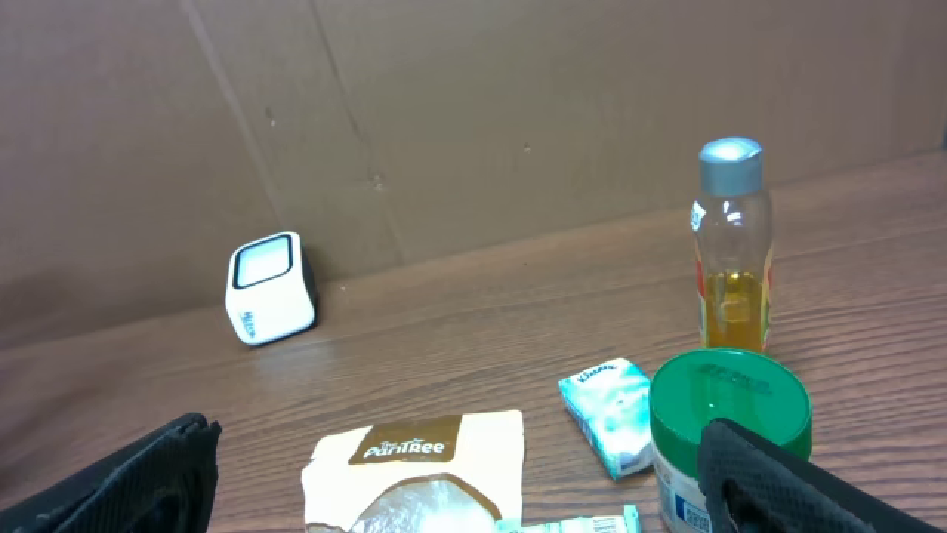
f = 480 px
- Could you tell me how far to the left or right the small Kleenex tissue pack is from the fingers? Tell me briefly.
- 8.9 cm right, more or less.
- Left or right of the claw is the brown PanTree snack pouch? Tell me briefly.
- The answer is left.
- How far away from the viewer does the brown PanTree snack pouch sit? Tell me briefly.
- Approximately 28.7 cm.
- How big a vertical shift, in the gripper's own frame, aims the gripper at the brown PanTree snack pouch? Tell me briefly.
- That's 16.4 cm down, gripper frame.
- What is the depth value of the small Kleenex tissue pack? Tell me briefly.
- Its depth is about 31.1 cm.
